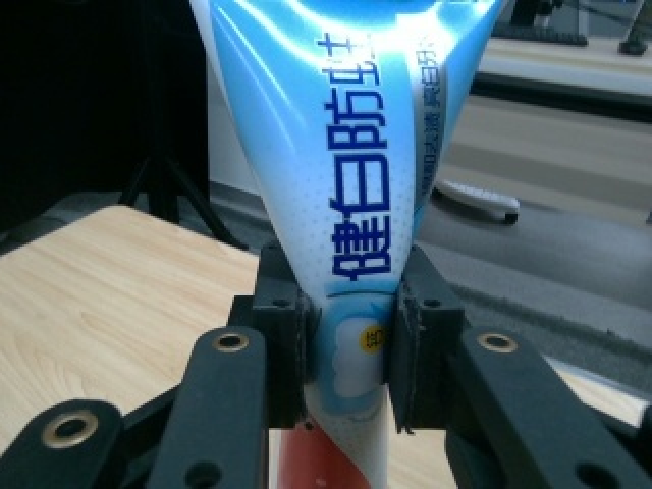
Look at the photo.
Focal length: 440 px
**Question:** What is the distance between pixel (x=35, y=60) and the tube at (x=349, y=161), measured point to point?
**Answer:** 156.8 centimeters

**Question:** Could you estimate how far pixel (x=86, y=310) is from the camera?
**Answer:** 43.4 centimeters

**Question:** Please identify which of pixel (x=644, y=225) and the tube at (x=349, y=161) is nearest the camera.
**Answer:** the tube at (x=349, y=161)

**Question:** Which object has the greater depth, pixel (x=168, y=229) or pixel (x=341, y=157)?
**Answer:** pixel (x=168, y=229)

